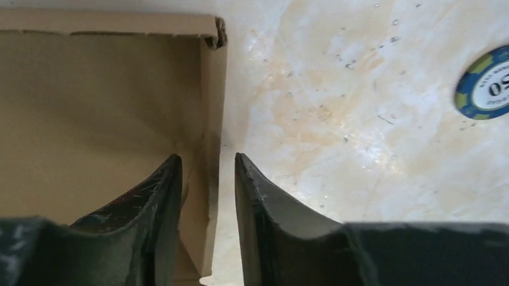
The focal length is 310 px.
how much distance between gripper fingers and the box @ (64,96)
Report lengths in inches.
=> around 2.8in
The gripper must shift which way to line up with the blue poker chip, left or right?
=> right
Along the direction of approach, how far does the blue poker chip lie ahead of the tips? Report lengths in inches.
=> around 1.0in
